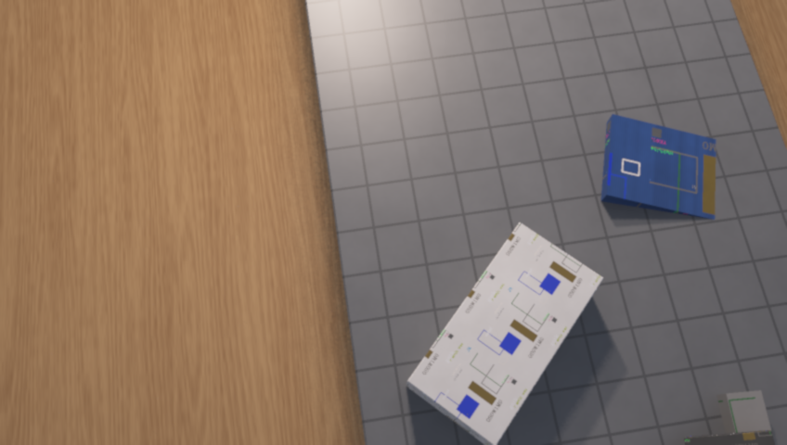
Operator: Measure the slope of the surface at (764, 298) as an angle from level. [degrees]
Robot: 0 deg
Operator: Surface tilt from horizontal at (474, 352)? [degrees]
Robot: 0 deg
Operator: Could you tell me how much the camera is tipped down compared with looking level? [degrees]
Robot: 71 deg
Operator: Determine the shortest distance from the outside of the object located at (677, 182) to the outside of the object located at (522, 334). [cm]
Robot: 9.4 cm
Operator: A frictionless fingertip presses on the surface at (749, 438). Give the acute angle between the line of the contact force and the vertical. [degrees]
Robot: 27 deg
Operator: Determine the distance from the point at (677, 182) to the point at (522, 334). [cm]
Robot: 26.4 cm
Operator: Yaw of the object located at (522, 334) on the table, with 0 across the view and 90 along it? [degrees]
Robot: 54 deg
